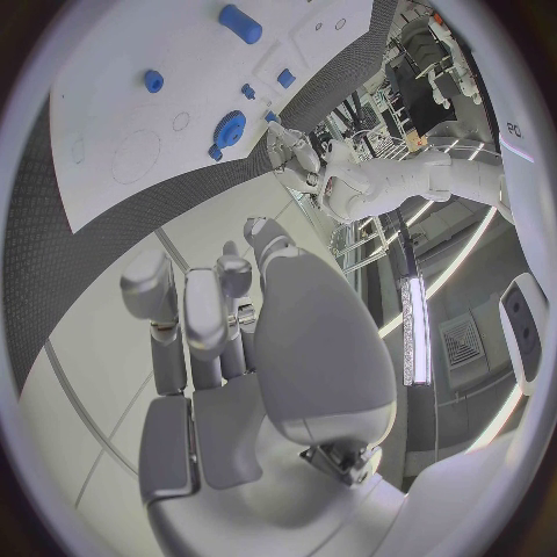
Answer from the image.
> The point at <211, 211> is how far from the camera? In inches, please.
roughly 41.6 inches
> The point at <174, 196> is how far from the camera? In inches, please.
roughly 11.1 inches
> The point at <178, 190> is how far from the camera? In inches, please.
roughly 10.9 inches
> The point at <228, 140> is how far from the camera? In inches, please.
roughly 8.9 inches
> The point at <261, 210> is how far from the camera? In inches, please.
roughly 52.2 inches
